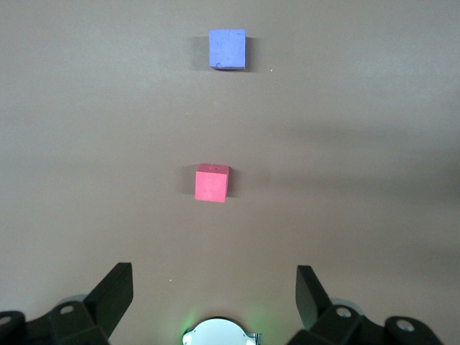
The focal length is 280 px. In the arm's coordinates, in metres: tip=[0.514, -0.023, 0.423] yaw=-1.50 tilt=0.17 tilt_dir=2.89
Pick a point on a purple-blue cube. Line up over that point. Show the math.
Purple-blue cube: at (227, 42)
Spot straight below the gripper: (238, 153)
Offset right in the picture ≈ -0.013 m
Offset up in the picture ≈ 0.200 m
Picture right, in the arm's axes = (cos(yaw), sin(yaw)) = (cos(-1.50), sin(-1.50)) = (0.071, -0.997)
Picture up, in the arm's axes = (-sin(yaw), cos(yaw)) = (0.997, 0.071)
Move = offset right × picture right + offset up × picture up = -0.013 × (0.071, -0.997) + 0.200 × (0.997, 0.071) = (0.198, 0.027) m
Target = tip + move = (0.514, -0.023) + (0.198, 0.027) = (0.712, 0.004) m
Distance to move = √(0.198² + 0.027²) = 0.200 m
Lined up already (within 0.02 m)? 0.200 ≥ 0.02, so no
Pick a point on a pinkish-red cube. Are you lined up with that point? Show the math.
Pinkish-red cube: at (211, 181)
Spot straight below the gripper: (238, 153)
Offset right in the picture ≈ -0.051 m
Offset up in the picture ≈ -0.043 m
Picture right, in the arm's axes = (cos(yaw), sin(yaw)) = (cos(-1.50), sin(-1.50)) = (0.071, -0.997)
Picture up, in the arm's axes = (-sin(yaw), cos(yaw)) = (0.997, 0.071)
Move = offset right × picture right + offset up × picture up = -0.051 × (0.071, -0.997) + (-0.043) × (0.997, 0.071) = (-0.046, 0.048) m
Target = tip + move = (0.514, -0.023) + (-0.046, 0.048) = (0.468, 0.025) m
Distance to move = √((-0.046)² + 0.048²) = 0.066 m
Lined up (within 0.02 m)? 0.066 ≥ 0.02, so no
